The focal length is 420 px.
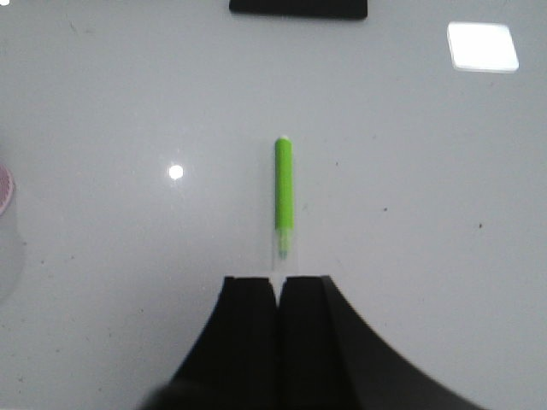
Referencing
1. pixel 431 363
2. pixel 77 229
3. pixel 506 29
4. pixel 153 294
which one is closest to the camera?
pixel 431 363

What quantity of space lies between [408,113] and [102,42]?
33.3 centimetres

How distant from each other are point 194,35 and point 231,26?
4.2 centimetres

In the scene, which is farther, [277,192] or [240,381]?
[277,192]

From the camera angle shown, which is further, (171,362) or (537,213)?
(537,213)

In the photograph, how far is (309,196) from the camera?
372mm

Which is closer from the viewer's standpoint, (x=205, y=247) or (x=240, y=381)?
(x=240, y=381)

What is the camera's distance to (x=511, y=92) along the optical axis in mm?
426

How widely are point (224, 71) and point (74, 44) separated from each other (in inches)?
6.64

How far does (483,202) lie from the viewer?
0.37 metres

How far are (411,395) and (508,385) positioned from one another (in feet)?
0.94

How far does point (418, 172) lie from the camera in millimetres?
383

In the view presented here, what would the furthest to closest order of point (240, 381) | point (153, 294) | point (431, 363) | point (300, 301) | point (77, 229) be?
point (77, 229), point (153, 294), point (431, 363), point (300, 301), point (240, 381)

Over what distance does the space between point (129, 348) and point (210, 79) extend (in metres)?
0.27

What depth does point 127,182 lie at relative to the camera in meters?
0.38

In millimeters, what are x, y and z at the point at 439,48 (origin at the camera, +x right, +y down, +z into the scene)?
(182, -158, 456)

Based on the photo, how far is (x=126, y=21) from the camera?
0.48 meters

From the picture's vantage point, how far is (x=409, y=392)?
7.3cm

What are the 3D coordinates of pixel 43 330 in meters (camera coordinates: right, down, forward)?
(-0.172, 0.103, 0.321)

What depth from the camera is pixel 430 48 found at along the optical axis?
0.46 m

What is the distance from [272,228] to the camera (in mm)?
358

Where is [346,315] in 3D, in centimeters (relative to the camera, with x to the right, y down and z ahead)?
(1.7, 2.8, 9.7)

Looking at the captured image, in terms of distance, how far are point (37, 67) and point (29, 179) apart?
14.0 centimetres
